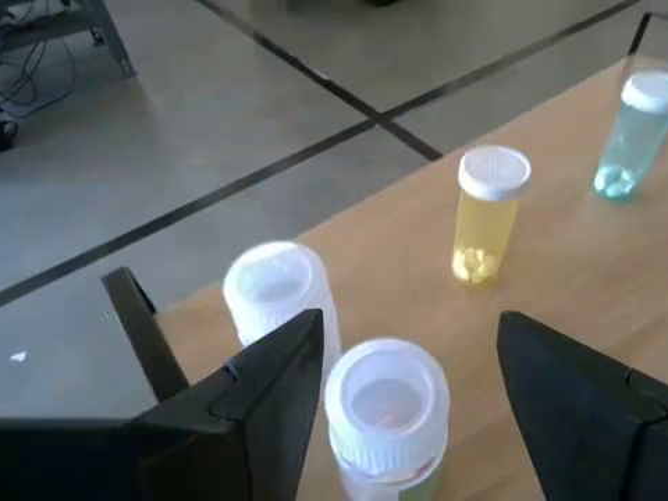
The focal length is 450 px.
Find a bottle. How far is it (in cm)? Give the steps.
Position in the image: (494, 166)
Edge pixels: (458, 213), (514, 217)
Apparent span = √((514 - 458)² + (217 - 213)²) = 56 px
True span ≈ 2.2 cm
Distance = focal length × true span / apparent span = 450 × 2.2 / 56 = 17.7 cm
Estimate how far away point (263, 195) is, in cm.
176.7
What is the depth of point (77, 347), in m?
1.30
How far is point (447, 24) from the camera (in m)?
2.79
